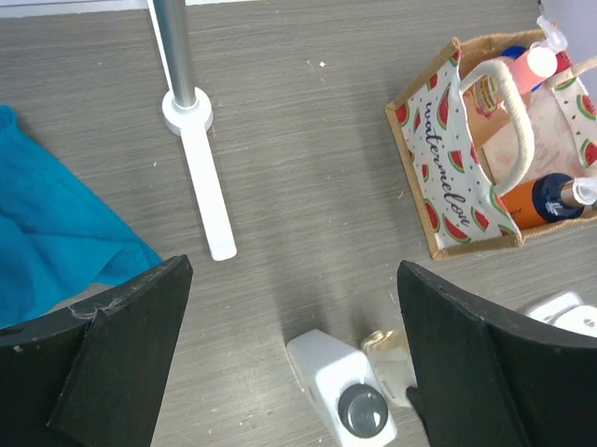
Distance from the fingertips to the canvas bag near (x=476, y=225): 31 cm.
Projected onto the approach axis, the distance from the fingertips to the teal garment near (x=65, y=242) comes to 15 cm.
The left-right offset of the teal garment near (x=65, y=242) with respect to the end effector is 25 cm left.
